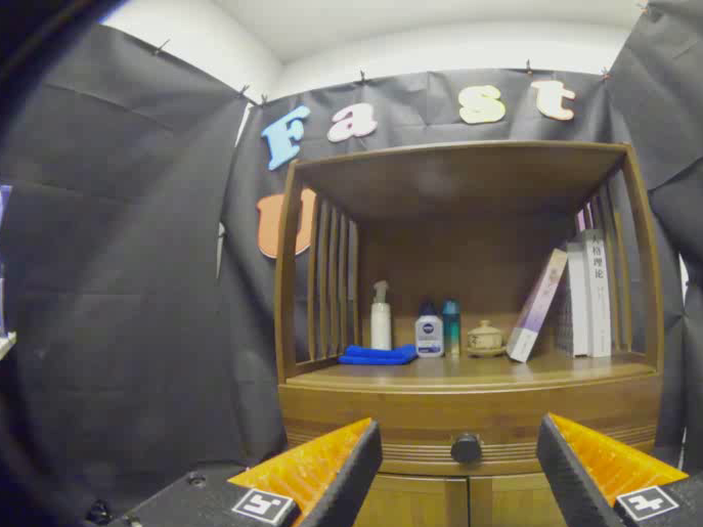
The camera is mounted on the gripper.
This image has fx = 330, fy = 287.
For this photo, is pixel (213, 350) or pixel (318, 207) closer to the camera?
pixel (318, 207)
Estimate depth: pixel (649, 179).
780mm
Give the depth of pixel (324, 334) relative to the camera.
618mm
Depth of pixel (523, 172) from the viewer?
510mm
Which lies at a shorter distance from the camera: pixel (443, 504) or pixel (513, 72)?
pixel (443, 504)
